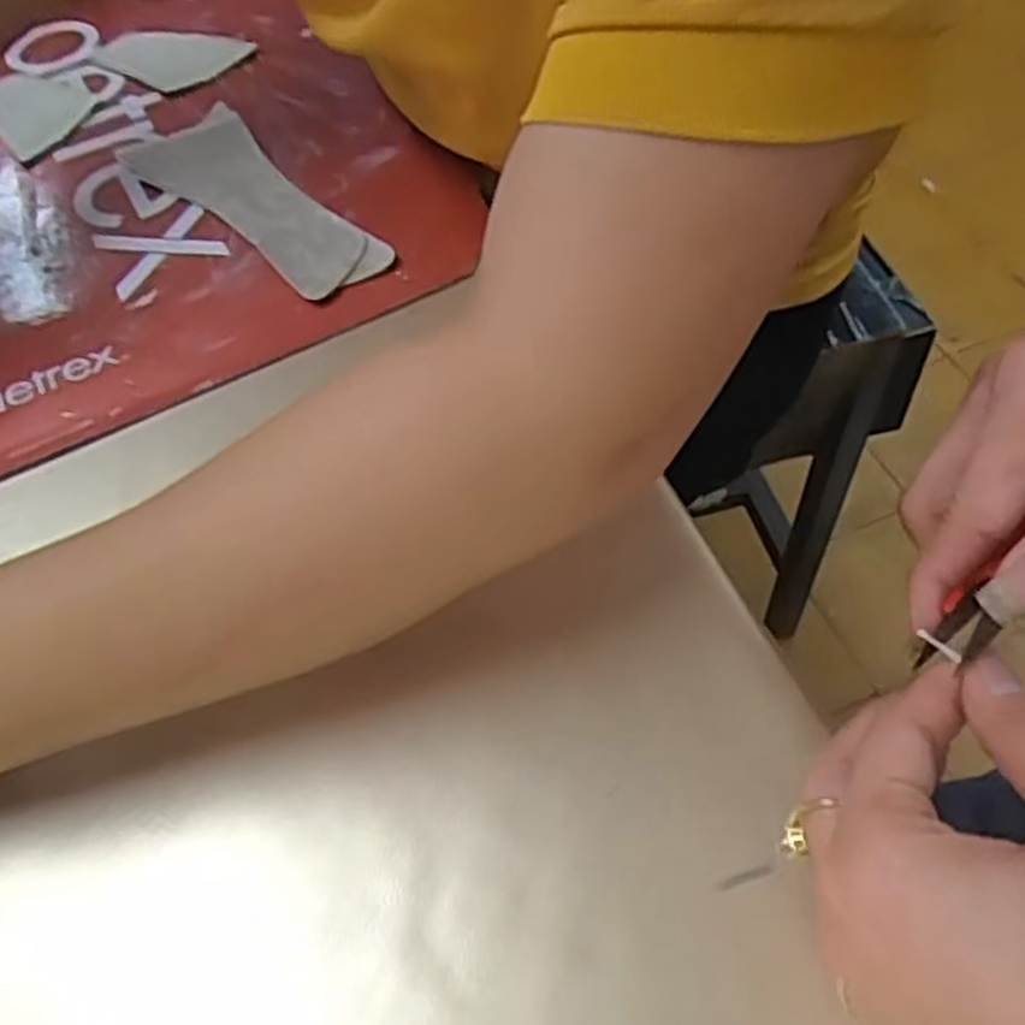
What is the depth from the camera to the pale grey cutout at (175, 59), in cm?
53.6
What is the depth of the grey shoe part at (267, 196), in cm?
45.0
